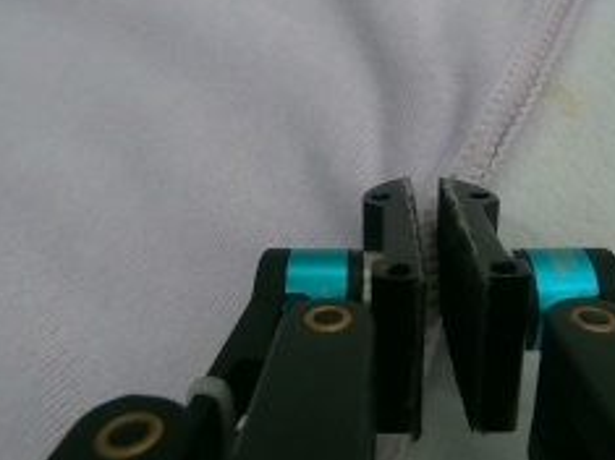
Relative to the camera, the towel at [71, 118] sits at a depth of 6.0in.
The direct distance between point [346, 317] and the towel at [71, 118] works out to 4.5in.
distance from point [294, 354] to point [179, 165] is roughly 2.9in
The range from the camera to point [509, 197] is 4.5in.
